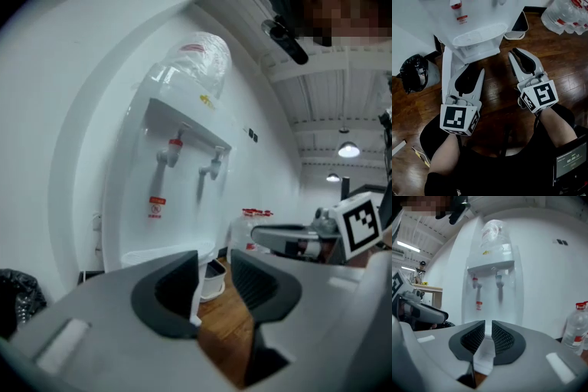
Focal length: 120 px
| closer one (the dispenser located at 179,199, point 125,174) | Point 125,174. |
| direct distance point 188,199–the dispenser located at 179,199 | 26 mm. |
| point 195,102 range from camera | 205 mm. |
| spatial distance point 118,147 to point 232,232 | 966 mm. |
